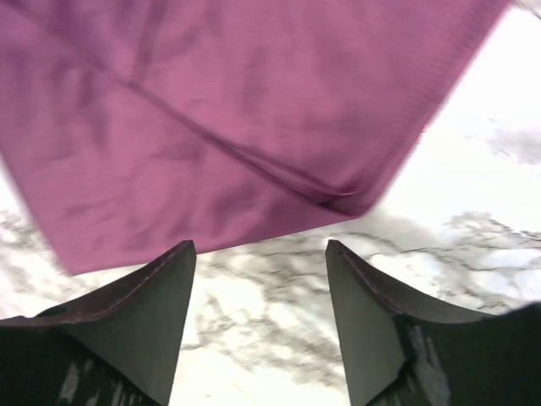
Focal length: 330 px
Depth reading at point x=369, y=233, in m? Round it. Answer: 0.20 metres
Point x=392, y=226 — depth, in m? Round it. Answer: 0.20 metres
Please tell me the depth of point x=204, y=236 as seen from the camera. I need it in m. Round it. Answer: 0.23 metres
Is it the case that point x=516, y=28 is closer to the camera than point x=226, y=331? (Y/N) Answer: Y
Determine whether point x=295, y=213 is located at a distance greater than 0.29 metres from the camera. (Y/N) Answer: N
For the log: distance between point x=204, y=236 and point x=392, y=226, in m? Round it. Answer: 0.12 metres
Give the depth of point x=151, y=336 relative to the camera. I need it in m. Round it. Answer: 0.10 metres
